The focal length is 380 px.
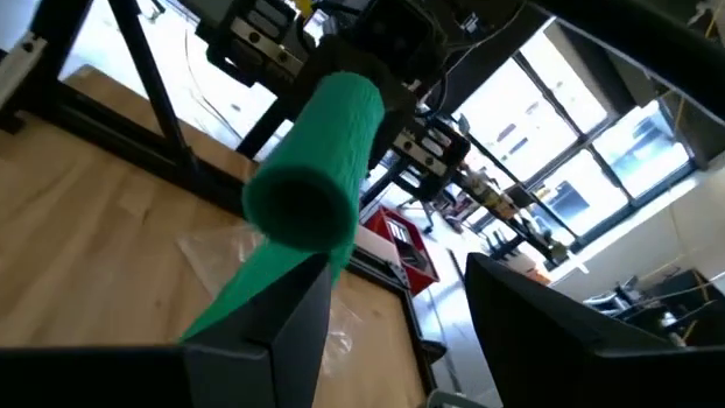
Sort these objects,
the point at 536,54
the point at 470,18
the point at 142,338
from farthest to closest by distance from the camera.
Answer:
the point at 536,54
the point at 470,18
the point at 142,338

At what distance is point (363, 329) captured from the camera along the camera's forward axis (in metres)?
0.675

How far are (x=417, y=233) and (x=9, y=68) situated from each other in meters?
2.740

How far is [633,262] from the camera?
4.407m

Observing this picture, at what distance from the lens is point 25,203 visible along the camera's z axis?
1.359ft

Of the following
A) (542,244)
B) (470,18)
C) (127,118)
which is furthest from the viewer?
(542,244)

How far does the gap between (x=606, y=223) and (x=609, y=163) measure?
779 mm

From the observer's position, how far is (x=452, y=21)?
1.206m

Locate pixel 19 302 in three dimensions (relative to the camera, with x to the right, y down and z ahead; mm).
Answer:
(-319, 92, 351)

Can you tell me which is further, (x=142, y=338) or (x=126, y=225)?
(x=126, y=225)

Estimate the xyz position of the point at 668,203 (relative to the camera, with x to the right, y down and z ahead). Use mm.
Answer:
(3410, -6, 4127)

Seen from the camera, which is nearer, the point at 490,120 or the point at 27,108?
the point at 27,108

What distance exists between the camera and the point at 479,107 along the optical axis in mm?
3803

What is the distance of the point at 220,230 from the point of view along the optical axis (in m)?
0.594

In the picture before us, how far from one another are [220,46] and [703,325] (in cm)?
353.7

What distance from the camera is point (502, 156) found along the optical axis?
4.059 meters

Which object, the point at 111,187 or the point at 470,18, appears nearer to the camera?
the point at 111,187

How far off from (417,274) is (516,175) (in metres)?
2.321

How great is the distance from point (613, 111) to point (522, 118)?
897 mm

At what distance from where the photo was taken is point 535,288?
0.264 ft

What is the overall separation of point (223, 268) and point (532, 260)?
172.29 inches

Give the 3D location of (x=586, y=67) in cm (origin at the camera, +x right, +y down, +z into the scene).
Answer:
(214.4, -130.9, 355.0)

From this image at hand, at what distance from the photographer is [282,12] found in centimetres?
24.0
